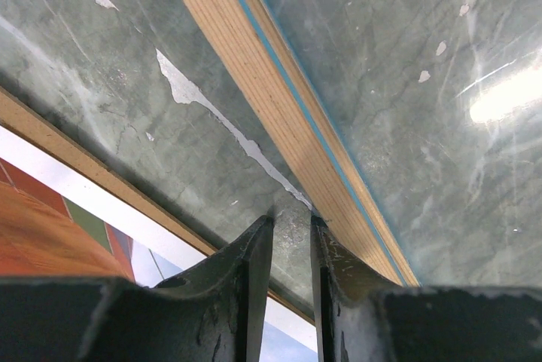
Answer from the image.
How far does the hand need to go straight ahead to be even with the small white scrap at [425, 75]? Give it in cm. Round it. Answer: about 3cm
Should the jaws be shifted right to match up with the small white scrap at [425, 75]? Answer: yes
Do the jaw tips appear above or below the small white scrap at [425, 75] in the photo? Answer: below
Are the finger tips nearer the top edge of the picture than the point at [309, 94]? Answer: no
